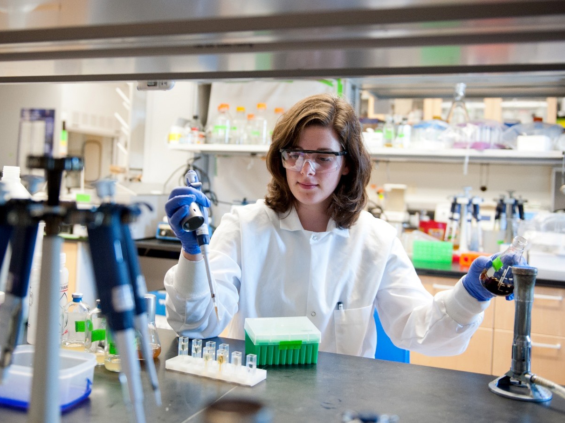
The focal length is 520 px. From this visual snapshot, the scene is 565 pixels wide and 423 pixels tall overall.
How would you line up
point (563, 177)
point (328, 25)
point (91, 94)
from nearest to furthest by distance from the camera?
1. point (328, 25)
2. point (563, 177)
3. point (91, 94)

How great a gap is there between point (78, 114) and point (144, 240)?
2395mm

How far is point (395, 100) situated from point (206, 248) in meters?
3.21

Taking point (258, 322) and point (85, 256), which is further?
point (85, 256)

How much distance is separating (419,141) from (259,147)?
1.00 m

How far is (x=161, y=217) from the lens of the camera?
3.83 m

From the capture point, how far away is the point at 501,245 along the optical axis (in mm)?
3212

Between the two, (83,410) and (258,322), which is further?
(258,322)

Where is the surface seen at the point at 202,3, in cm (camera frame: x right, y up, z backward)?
(-9, 24, -60)

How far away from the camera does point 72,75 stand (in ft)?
3.18

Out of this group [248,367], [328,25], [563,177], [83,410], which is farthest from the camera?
[563,177]

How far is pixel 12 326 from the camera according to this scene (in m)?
0.65

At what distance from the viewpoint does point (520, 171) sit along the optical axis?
11.3 feet

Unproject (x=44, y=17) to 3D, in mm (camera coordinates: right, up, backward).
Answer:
(-319, 261, -689)

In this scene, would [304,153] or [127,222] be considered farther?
[304,153]

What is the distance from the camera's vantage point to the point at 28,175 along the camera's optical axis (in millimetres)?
673

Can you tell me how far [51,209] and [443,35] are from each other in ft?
1.75

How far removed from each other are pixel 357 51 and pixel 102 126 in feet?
17.6

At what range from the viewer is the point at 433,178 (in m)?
3.60

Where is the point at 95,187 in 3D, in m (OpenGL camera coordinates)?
(-0.23, 0.03, -0.64)

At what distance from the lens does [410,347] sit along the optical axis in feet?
5.17

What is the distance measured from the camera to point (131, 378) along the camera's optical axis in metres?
0.64

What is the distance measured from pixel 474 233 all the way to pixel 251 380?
2566mm
